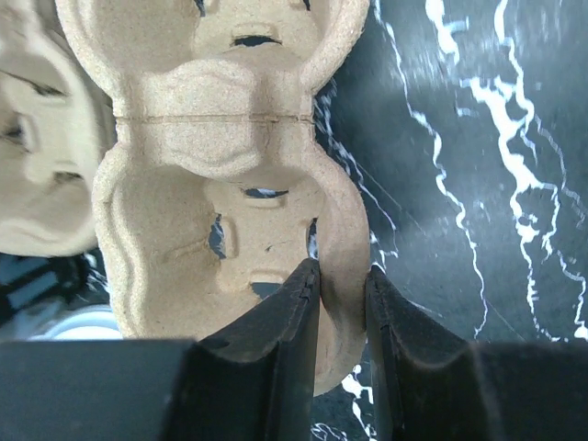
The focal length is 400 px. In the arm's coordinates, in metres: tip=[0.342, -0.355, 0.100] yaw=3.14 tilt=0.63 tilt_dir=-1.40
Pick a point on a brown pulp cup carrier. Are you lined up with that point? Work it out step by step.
Brown pulp cup carrier: pixel (210, 92)
Spot straight below the gripper: (342, 271)
Gap right in the image ≈ -0.040 m
Gap up in the image ≈ 0.064 m
Image right, in the arm's axes = (cos(yaw), sin(yaw)) = (cos(3.14), sin(3.14)) = (-1.000, 0.002)
Image up, in the arm's axes = (-sin(yaw), cos(yaw)) = (-0.002, -1.000)
Move = gap right × image right + gap up × image up = -0.040 × (-1.000, 0.002) + 0.064 × (-0.002, -1.000) = (0.040, -0.064) m
Goal = tip + move = (0.342, -0.355) + (0.040, -0.064) = (0.382, -0.419) m
Length of the move = √(0.040² + (-0.064)²) = 0.075 m
Lined up (within 0.02 m)? 0.075 ≥ 0.02, so no
